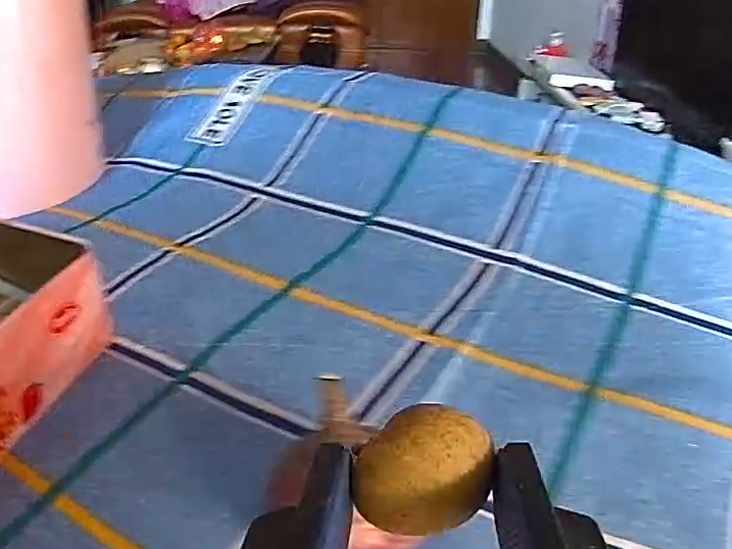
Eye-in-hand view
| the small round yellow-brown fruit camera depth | 10.7 centimetres |
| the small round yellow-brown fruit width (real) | 2.4 centimetres |
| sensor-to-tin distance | 22.4 centimetres |
